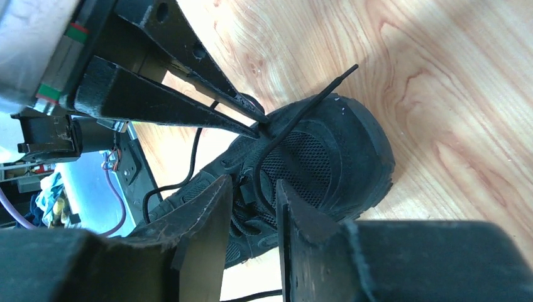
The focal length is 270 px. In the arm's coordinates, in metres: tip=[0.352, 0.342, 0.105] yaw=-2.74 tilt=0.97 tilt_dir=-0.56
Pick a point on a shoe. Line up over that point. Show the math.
Shoe: at (332, 158)
Going straight down, the gripper lands at: (328, 159)
Gap right in the image ≈ 0.034 m
Gap up in the image ≈ 0.014 m
Image right, in the arm's axes = (cos(yaw), sin(yaw)) = (cos(-2.74), sin(-2.74)) = (-0.920, -0.391)
Image up, in the arm's axes = (-sin(yaw), cos(yaw)) = (0.391, -0.920)
Move = gap right × image right + gap up × image up = 0.034 × (-0.920, -0.391) + 0.014 × (0.391, -0.920) = (-0.026, -0.026) m
New position = tip + move = (0.352, 0.342) + (-0.026, -0.026) = (0.326, 0.316) m
Length of the move = √((-0.026)² + (-0.026)²) = 0.037 m
Lined up before the move (within 0.02 m)? 0.037 ≥ 0.02, so no
